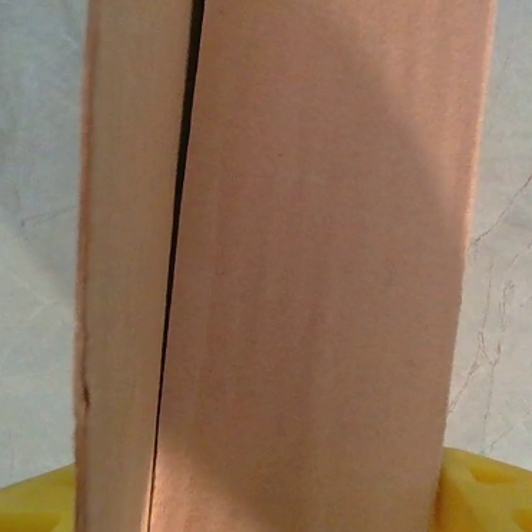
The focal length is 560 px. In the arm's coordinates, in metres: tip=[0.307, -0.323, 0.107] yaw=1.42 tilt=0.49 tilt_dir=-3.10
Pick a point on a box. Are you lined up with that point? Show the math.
Box: at (302, 281)
Going straight down, the gripper lands at: (284, 480)
Error right in the picture ≈ 0.005 m
Error up in the picture ≈ 0.033 m
Picture right, in the arm's axes = (cos(yaw), sin(yaw)) = (cos(1.42), sin(1.42)) = (0.150, 0.989)
Picture up, in the arm's axes = (-sin(yaw), cos(yaw)) = (-0.989, 0.150)
Move = error right * picture right + error up * picture up = 0.005 * (0.150, 0.989) + 0.033 * (-0.989, 0.150) = (-0.032, 0.010) m
Goal = tip + move = (0.307, -0.323) + (-0.032, 0.010) = (0.275, -0.313) m
Length of the move = sqrt((-0.032)^2 + 0.010^2) = 0.034 m
Lined up (within 0.02 m)? 0.034 >= 0.02, so no
